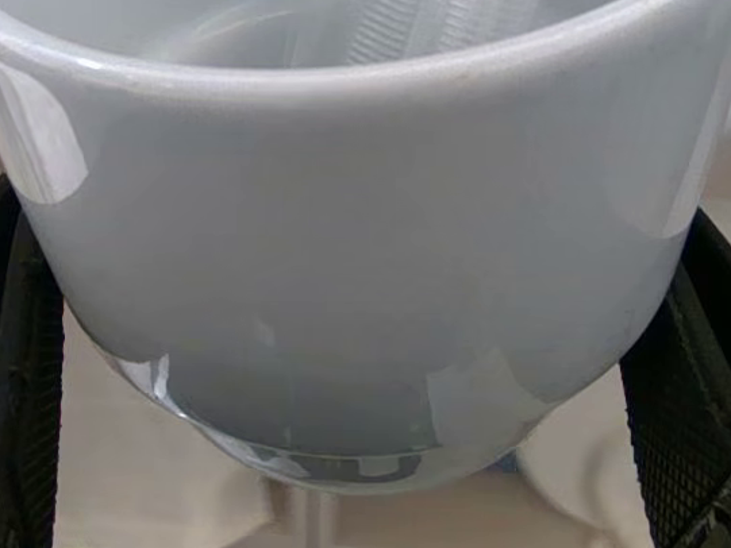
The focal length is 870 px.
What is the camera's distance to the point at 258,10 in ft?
0.42

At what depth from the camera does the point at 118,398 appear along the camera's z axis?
0.71 m

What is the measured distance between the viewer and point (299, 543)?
2.418 feet

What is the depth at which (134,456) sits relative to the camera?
2.381ft

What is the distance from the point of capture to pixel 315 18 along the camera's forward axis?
13.0 cm

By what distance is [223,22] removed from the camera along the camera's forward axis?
12.8 centimetres

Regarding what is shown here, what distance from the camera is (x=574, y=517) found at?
2.494 feet
